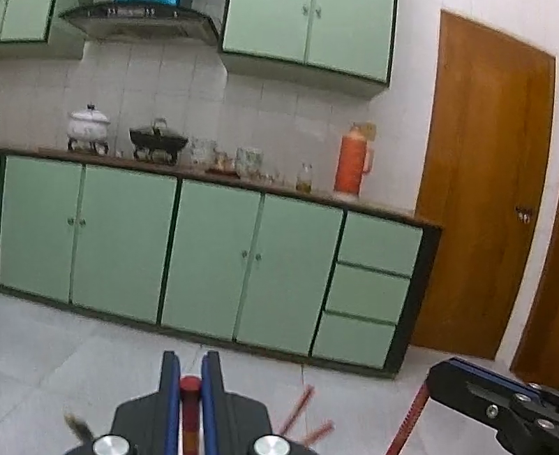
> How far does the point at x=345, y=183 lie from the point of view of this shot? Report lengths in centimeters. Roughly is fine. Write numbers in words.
one hundred ninety-three centimetres
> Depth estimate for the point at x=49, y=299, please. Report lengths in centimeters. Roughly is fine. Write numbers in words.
one hundred ninety-four centimetres
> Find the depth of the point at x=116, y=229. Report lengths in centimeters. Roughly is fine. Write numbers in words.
one hundred eighty-seven centimetres
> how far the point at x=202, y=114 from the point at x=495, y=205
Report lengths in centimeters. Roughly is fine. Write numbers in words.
one hundred eighty-four centimetres
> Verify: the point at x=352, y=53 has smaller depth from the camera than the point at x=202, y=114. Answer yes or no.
yes
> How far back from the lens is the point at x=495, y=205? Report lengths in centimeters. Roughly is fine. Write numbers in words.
two hundred forty-three centimetres
